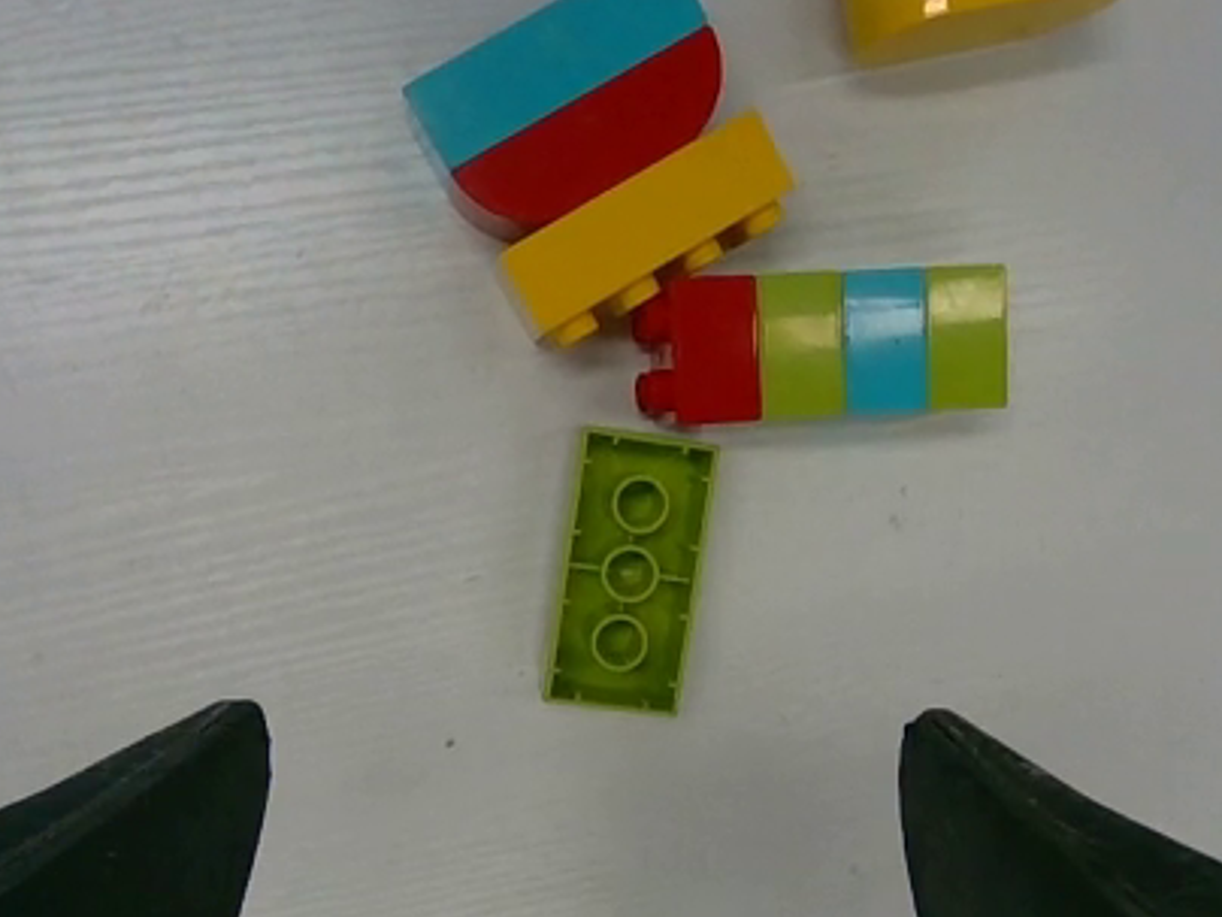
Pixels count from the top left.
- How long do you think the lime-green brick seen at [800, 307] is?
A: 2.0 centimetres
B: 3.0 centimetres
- B
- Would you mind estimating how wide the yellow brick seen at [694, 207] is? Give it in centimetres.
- 2.1 centimetres.
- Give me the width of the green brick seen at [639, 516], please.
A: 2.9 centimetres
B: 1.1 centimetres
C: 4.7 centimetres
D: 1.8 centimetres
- A
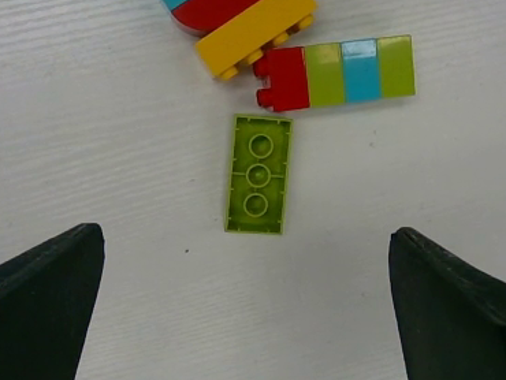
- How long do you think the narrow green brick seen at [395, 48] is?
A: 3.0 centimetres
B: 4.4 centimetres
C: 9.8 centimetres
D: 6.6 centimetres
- A
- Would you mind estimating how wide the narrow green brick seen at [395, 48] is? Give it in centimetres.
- 1.7 centimetres.
